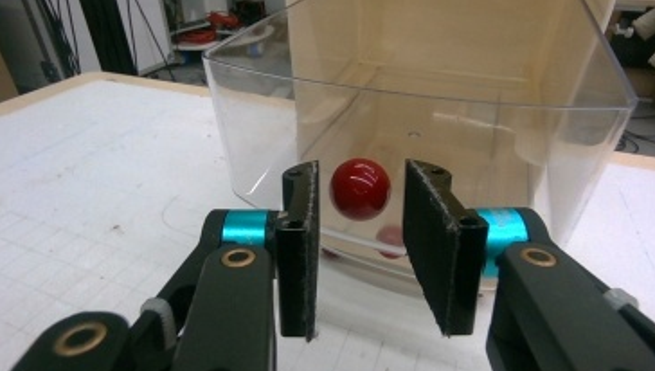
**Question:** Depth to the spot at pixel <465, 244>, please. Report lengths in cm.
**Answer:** I'd say 7.4 centimeters.

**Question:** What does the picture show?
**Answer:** A black two-fingered gripper with teal bands is positioned around a shiny red ball, in front of a clear plastic bin on a white tabletop.

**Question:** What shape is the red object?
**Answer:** The red object is round, like a ball.

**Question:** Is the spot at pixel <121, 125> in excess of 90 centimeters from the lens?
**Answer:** No

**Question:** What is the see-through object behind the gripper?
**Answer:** A clear plastic bin

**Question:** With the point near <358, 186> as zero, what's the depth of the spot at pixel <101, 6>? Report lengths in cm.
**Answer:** Roughly 98.5 centimeters farther from the camera.

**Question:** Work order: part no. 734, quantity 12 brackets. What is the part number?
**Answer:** The part number is 734.

